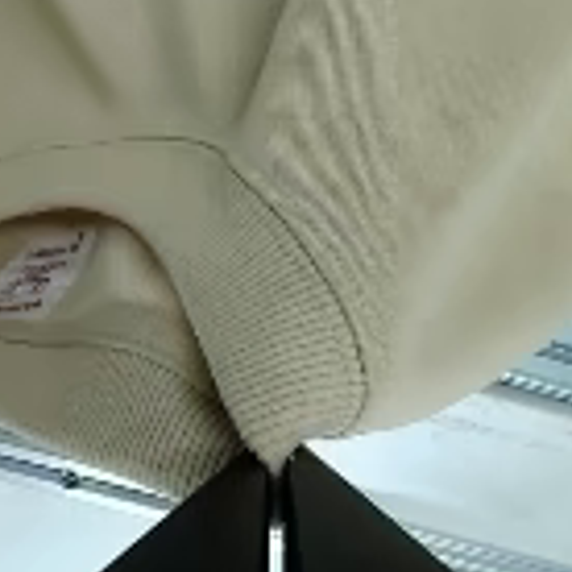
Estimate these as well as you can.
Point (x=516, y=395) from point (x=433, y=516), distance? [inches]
2.7 inches.
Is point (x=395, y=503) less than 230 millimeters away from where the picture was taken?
No.
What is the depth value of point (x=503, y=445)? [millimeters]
412 millimeters.
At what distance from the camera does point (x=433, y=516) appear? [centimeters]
42.3 centimeters.
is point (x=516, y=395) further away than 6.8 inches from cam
Yes.
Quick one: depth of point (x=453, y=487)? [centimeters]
41.9 centimeters.
